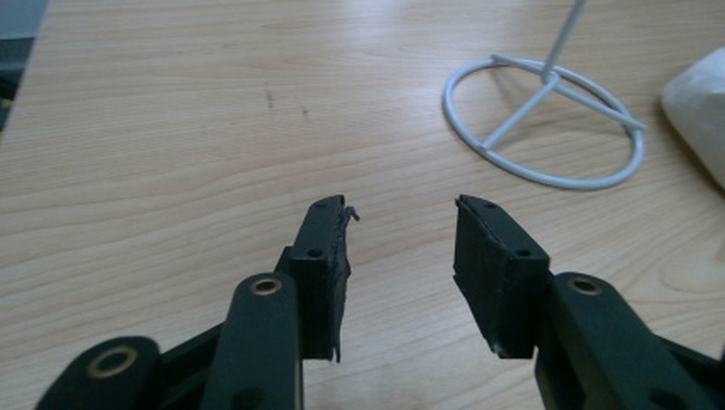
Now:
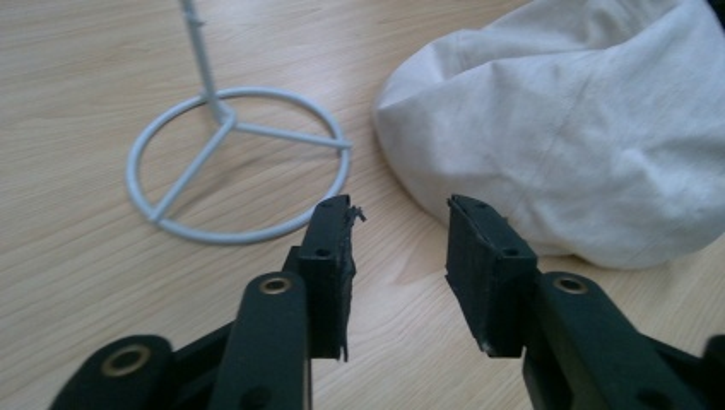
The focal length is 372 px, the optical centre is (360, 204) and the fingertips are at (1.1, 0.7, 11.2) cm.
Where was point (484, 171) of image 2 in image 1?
out of view
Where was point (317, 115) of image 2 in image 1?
[598, 96]
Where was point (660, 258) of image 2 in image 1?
out of view
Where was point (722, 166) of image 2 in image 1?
out of view
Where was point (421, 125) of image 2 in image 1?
out of view
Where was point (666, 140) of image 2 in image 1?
out of view
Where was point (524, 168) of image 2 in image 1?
out of view
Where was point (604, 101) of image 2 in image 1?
out of view
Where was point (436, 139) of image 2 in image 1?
out of view
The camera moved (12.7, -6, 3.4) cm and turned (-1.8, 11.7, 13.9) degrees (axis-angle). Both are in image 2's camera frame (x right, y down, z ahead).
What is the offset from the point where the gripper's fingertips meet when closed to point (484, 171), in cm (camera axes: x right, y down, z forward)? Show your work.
Same point in image 1: out of view, so can't triangulate
Estimated depth ≈ 18.7 cm
Right of the camera = (x - centre x) × depth / focal length = (484 - 360) × 18.7 / 372 = 6.2 cm
Down from the camera = (y - centre y) × depth / focal length = (171 - 204) × 18.7 / 372 = -1.7 cm
From the fingertips = (right, down, depth) - fingertips = (6.2, -1.7, 18.7) - (1.1, 0.7, 11.2) = (5.1, -2.4, 7.5) cm
Would closing now pinch that exact spot? no
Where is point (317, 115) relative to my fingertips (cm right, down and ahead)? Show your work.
Same point in image 1: (598, 96)
Lens distortion: small
Without the rotation = (598, 96) rotated by (1.8, -11.7, -13.9) degrees = (474, 53)
Parallax in x = 474 - 317 = 157 px
Pixels from centre = 474 - 360 = 114 px
Depth = (focal length × move right - pixels from centre × move ahead) / parallax = (372 × 12.7 - 114 × 3.4) / 157 = (4724.4 - 387.6) / 157 = 4336.8 / 157 = 27.6 cm
Right of the camera = (x - centre x) × depth / focal length = (317 - 360) × 27.6 / 372 = -3.2 cm
Down from the camera = (y - centre y) × depth / focal length = (115 - 204) × 27.6 / 372 = -6.6 cm
From the fingertips = (right, down, depth) - fingertips = (-3.2, -6.6, 27.6) - (1.1, 0.7, 11.2) = (-4.3, -7.3, 16.4) cm
Would closing now pinch that exact spot? no
